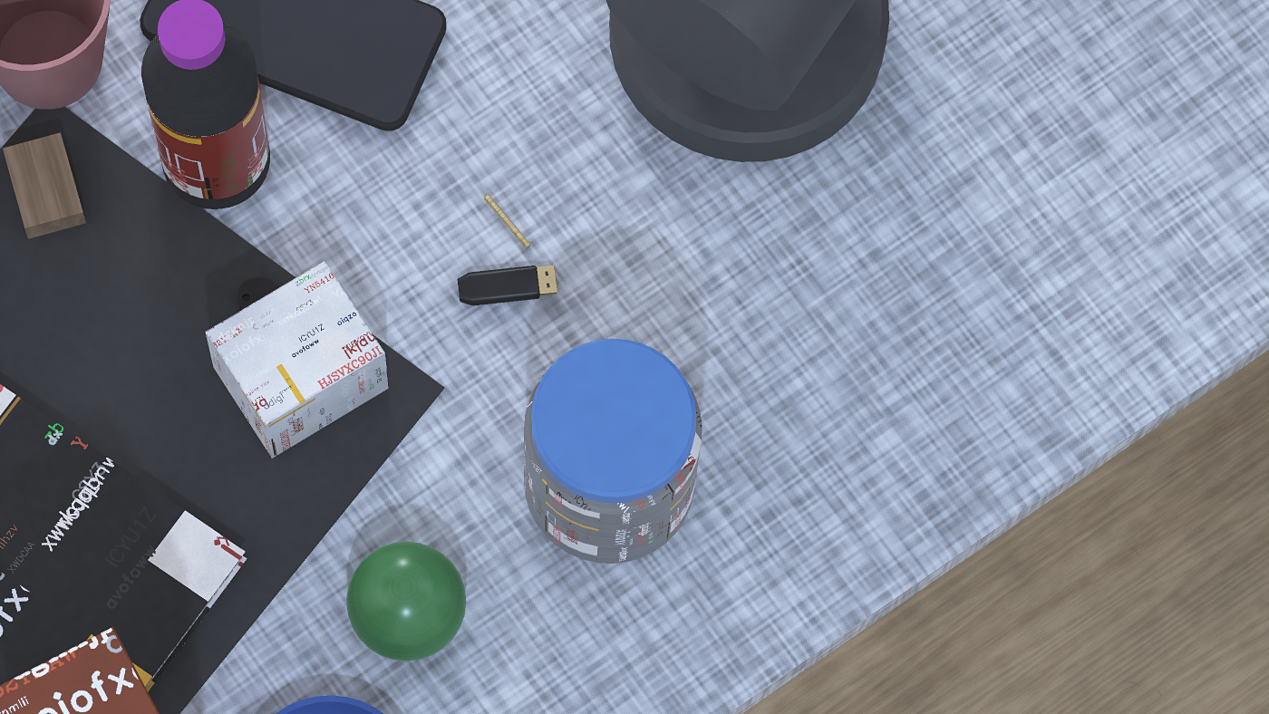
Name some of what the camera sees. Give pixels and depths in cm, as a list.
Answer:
- box (298, 359): 202.6 cm

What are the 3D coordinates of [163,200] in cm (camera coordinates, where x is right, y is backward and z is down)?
(-23.3, -211.0, -7.7)

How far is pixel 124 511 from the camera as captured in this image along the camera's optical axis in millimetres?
2047

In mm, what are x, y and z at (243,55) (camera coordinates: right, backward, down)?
(-183, -1993, -141)

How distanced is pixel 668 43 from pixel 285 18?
21.0 centimetres

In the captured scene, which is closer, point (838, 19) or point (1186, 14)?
point (838, 19)

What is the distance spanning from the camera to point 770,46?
1.99 meters

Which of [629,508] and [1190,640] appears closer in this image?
[629,508]

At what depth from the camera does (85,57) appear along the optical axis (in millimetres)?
2060

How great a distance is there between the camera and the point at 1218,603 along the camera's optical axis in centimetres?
268.4

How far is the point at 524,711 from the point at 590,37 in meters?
0.35

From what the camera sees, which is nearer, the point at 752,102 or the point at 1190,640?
the point at 752,102

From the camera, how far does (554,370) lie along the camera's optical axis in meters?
1.97

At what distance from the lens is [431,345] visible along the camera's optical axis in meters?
2.09

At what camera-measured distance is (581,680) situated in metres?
2.04

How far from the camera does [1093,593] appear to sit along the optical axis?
268.4 cm

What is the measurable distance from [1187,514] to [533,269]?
2.422 ft

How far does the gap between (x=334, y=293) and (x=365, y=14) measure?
0.17 m
